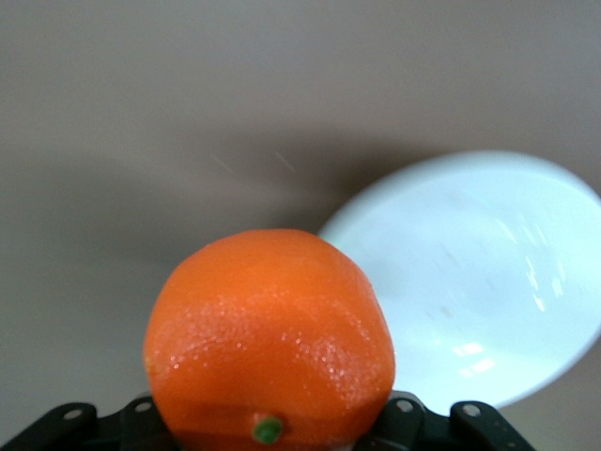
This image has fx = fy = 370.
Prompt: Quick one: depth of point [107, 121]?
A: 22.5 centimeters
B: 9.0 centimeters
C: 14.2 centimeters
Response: A: 22.5 centimeters

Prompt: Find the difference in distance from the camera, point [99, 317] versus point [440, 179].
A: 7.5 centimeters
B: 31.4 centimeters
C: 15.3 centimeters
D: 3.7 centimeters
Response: A: 7.5 centimeters

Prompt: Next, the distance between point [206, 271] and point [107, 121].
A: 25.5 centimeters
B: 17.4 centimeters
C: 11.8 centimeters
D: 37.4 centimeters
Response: B: 17.4 centimeters

